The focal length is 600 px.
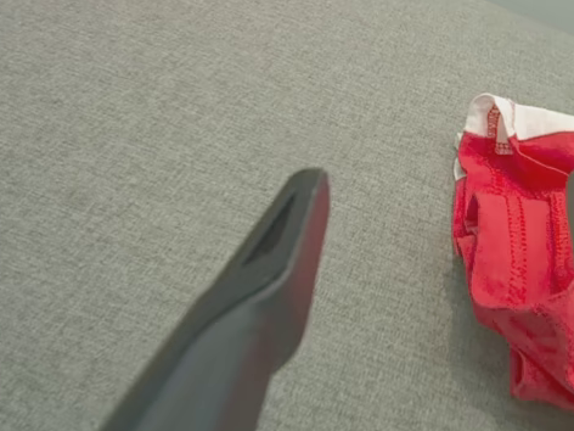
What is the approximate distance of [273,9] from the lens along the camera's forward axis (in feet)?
1.091

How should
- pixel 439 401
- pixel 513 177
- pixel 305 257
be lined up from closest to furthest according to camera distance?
pixel 305 257 < pixel 439 401 < pixel 513 177

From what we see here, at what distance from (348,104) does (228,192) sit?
81 mm

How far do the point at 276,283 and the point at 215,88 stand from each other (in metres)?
0.201

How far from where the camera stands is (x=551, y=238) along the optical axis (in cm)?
19.5

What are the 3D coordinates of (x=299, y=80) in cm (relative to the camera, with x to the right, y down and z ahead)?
(0.6, -6.4, 28.6)

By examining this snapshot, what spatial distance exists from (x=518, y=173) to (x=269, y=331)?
0.624 ft

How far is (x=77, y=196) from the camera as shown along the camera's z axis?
0.733 ft

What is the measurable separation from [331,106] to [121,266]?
4.65 inches

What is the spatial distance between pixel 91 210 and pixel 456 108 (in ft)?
0.566

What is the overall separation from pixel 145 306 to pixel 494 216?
0.116 metres

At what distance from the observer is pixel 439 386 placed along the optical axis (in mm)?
190

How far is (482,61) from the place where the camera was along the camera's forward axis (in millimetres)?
333

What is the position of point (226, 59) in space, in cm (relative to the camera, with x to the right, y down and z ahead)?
(-2.8, -7.4, 29.0)

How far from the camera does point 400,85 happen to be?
0.973 ft

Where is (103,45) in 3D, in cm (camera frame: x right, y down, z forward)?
(-8.0, -7.7, 28.4)

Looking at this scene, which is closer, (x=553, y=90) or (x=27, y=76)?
(x=27, y=76)

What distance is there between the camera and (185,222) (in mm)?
221

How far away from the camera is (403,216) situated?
9.24 inches

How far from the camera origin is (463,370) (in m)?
0.195

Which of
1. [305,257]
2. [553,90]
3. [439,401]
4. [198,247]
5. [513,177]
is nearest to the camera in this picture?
[305,257]

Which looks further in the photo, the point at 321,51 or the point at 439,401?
the point at 321,51

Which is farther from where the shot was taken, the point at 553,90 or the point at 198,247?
the point at 553,90
